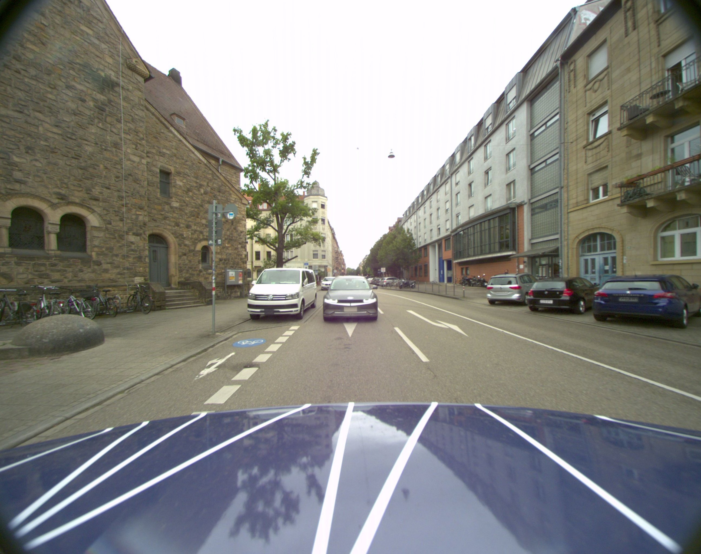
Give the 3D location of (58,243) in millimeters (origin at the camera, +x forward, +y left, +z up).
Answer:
(8926, 10652, 1296)

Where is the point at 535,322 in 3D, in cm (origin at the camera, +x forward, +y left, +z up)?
(904, -672, -156)

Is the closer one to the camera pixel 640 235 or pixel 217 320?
pixel 217 320

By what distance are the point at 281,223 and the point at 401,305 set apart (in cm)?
2787

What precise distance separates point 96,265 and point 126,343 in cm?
577

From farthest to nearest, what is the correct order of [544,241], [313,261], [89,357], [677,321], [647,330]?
[313,261]
[544,241]
[647,330]
[677,321]
[89,357]

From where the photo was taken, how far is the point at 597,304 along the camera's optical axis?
7.70 meters

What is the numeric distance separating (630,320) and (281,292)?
10533 millimetres

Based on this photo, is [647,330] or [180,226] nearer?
[647,330]

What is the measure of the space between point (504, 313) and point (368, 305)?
7105 millimetres

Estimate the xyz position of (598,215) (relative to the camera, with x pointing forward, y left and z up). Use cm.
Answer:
(1420, -1424, 370)

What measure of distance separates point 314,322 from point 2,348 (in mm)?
7441

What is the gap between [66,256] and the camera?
29.9 feet

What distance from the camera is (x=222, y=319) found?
9373 millimetres

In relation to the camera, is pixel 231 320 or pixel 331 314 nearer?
pixel 331 314

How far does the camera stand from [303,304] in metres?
9.20

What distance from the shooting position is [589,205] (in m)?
14.8

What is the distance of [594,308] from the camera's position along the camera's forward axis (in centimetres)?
782

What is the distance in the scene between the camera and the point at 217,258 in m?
15.4

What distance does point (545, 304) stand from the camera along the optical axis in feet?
32.0

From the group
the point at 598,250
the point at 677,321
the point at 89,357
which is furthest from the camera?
the point at 598,250

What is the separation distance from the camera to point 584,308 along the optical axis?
30.8 feet

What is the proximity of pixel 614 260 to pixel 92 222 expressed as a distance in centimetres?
2514
